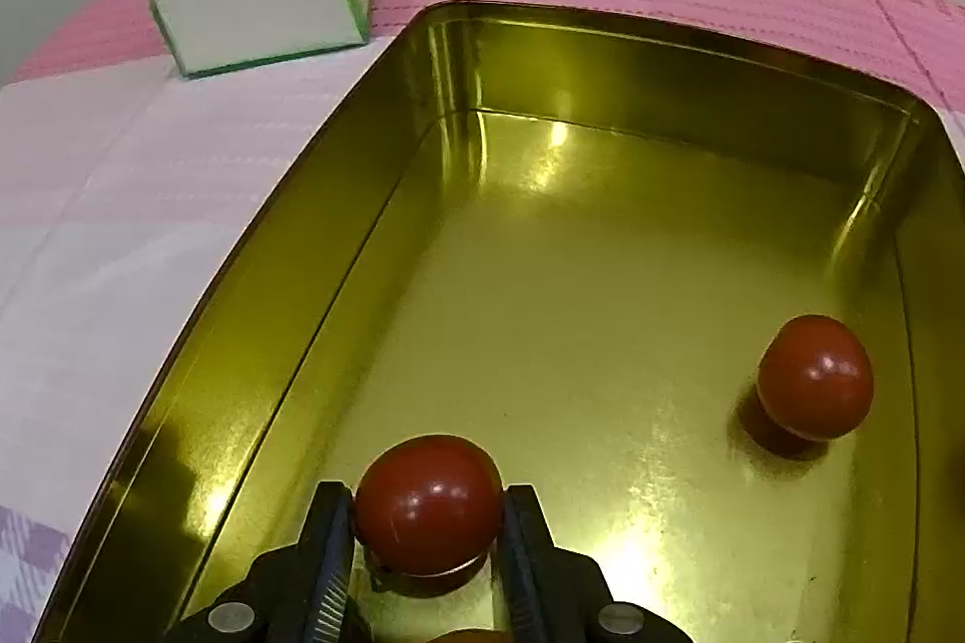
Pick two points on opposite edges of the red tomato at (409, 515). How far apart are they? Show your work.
Real size ~ 2.7 cm
Edges: (355, 515), (501, 515)
Size in pixels = 501 - 355 = 146 px
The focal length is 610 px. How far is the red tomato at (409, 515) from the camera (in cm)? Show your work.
Depth = focal length * real size / size in pixels = 610 * 2.7 / 146 = 11.3 cm
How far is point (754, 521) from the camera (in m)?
0.13
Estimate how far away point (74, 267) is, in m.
0.21
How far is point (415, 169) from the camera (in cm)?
20.2
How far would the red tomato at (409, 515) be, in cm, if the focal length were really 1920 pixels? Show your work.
Depth = focal length * real size / size in pixels = 1920 * 2.7 / 146 = 35.5 cm
